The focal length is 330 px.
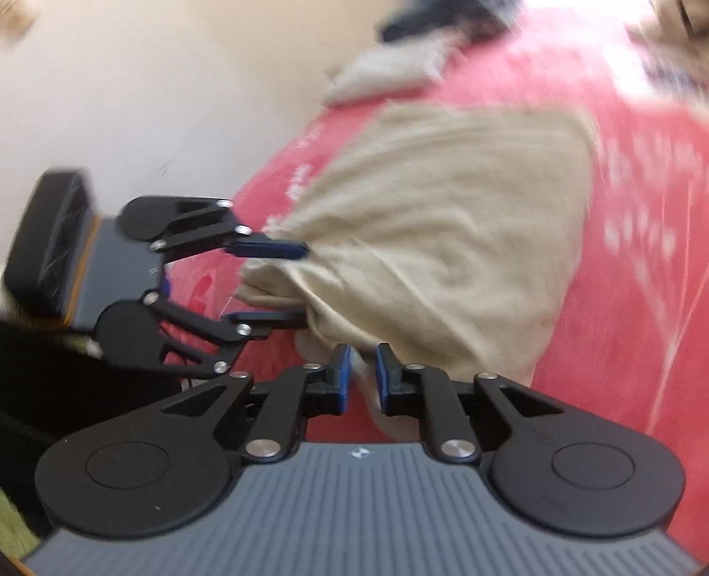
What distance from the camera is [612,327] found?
14.8 centimetres

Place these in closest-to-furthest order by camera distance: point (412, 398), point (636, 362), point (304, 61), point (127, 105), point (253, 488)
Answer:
point (253, 488)
point (412, 398)
point (636, 362)
point (127, 105)
point (304, 61)

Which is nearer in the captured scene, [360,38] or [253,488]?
[253,488]

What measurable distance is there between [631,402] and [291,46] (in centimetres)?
146.1

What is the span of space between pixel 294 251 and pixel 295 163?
271 mm

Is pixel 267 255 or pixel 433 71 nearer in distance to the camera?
pixel 267 255

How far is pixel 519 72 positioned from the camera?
14.01 inches

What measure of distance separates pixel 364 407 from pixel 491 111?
26.1 cm

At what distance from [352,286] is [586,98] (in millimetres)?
338

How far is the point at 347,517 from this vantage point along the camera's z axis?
0.125 ft

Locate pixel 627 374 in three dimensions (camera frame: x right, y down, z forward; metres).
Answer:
(0.144, 0.053, 0.129)

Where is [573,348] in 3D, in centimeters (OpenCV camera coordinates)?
(12.1, 4.1, 15.6)

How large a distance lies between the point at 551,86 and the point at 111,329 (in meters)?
0.49

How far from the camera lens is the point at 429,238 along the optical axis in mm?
197

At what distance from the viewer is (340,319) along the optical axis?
19.1cm

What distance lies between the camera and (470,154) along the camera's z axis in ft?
0.74

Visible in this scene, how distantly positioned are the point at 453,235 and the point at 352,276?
0.215ft

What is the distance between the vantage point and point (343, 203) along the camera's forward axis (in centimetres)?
25.5

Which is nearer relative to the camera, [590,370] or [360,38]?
[590,370]

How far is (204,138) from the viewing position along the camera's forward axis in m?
1.03

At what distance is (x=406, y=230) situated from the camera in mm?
210

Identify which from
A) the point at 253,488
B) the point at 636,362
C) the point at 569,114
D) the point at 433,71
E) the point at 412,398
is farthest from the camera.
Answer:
the point at 433,71

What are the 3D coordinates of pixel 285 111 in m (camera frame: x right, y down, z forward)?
(-0.305, -0.668, 1.200)
